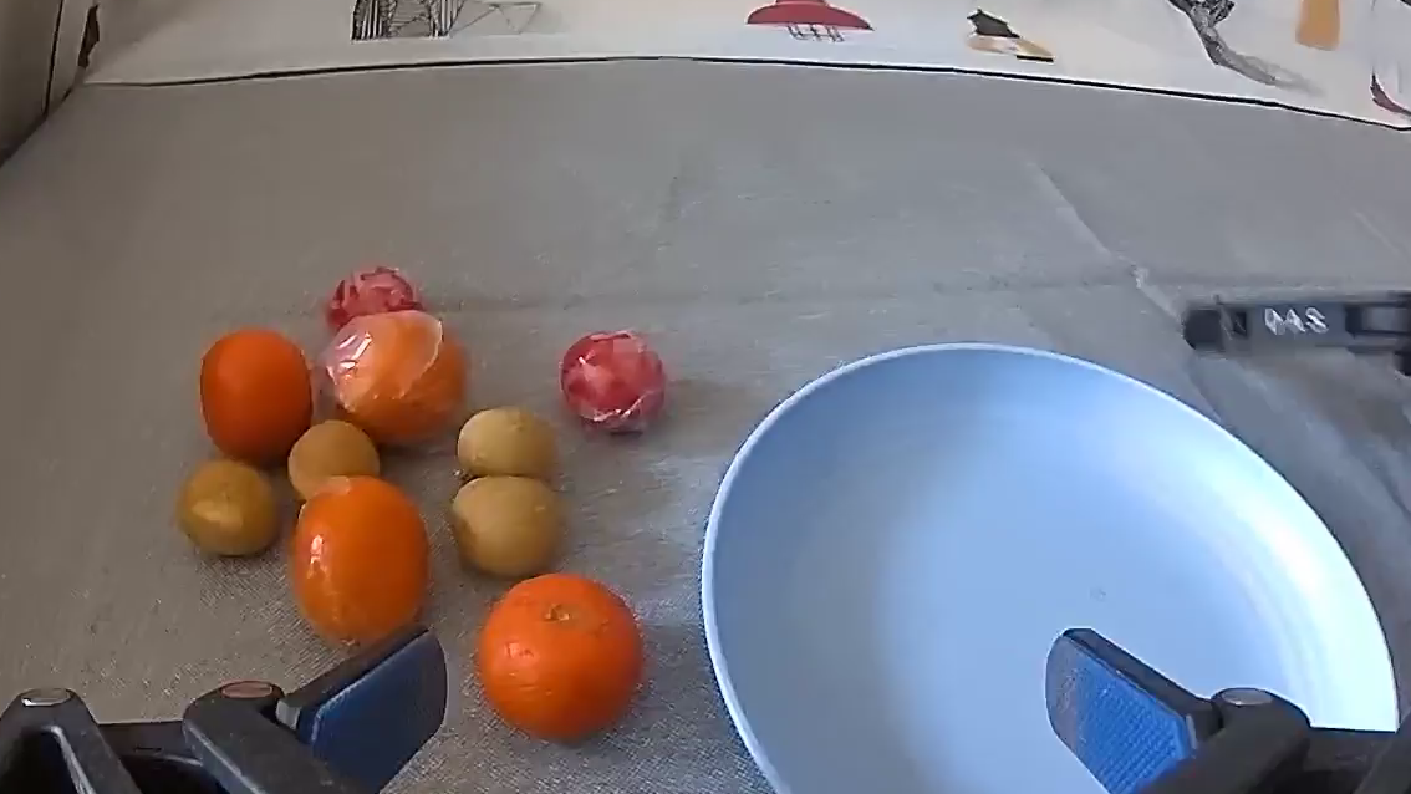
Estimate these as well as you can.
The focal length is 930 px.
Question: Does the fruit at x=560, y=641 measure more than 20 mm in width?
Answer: Yes

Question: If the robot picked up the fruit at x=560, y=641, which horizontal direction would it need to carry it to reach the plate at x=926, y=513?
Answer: Right

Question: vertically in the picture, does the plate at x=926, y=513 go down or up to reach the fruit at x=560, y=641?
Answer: Down

